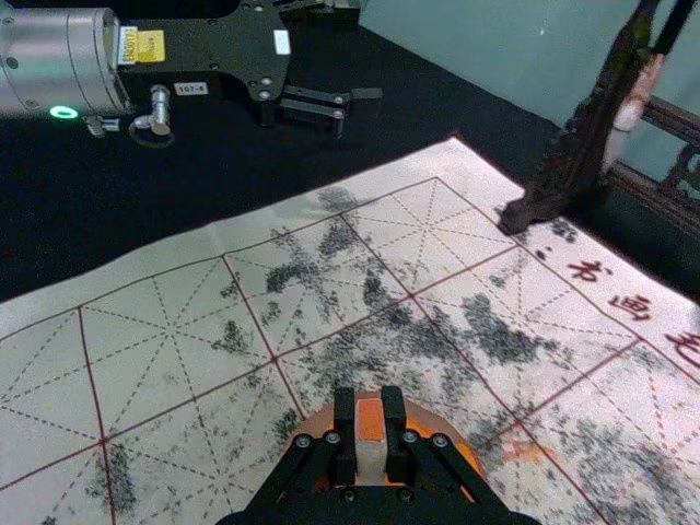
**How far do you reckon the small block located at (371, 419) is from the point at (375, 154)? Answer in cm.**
30.5 centimetres

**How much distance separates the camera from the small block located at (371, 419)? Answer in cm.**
14.3 centimetres

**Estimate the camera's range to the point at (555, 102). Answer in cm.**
42.6 centimetres

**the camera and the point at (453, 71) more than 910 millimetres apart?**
no

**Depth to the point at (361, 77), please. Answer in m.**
0.523 metres

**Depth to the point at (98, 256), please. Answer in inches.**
12.4 inches

